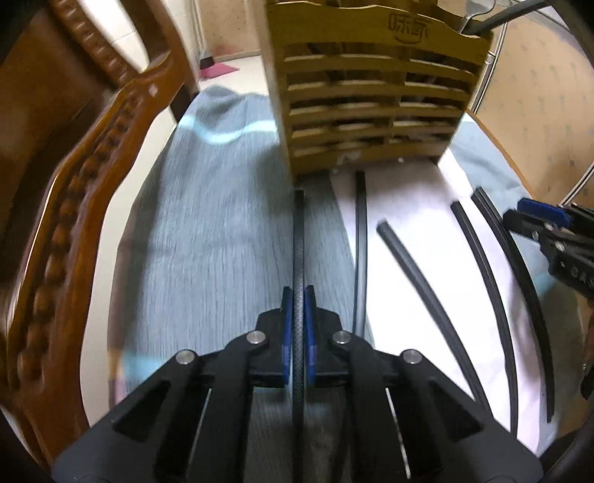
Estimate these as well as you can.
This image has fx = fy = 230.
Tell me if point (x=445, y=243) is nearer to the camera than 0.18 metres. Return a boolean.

True

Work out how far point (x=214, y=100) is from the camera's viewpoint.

Roughly 213 millimetres

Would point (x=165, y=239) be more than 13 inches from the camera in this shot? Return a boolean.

False

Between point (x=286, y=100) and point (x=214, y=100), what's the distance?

Roughly 163 millimetres

